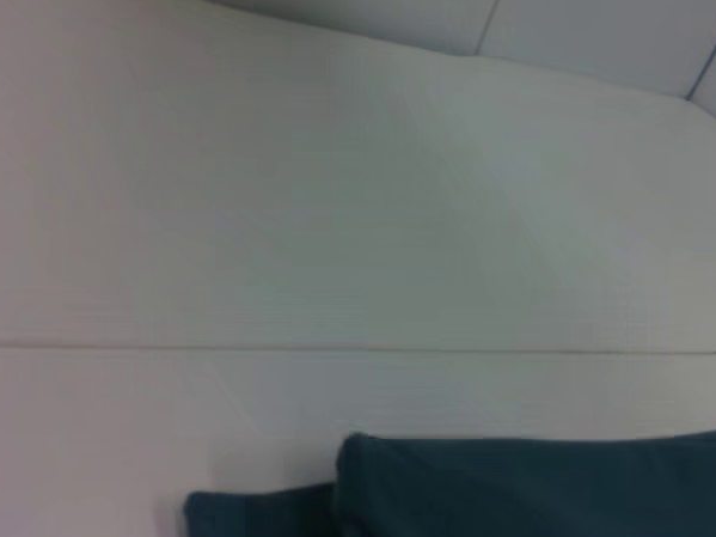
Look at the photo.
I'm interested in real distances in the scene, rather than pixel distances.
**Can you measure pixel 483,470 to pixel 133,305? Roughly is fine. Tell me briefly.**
Roughly 19 cm.

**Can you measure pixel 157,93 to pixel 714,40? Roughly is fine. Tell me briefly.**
Roughly 84 cm.

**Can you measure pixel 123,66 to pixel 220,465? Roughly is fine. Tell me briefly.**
Roughly 42 cm.

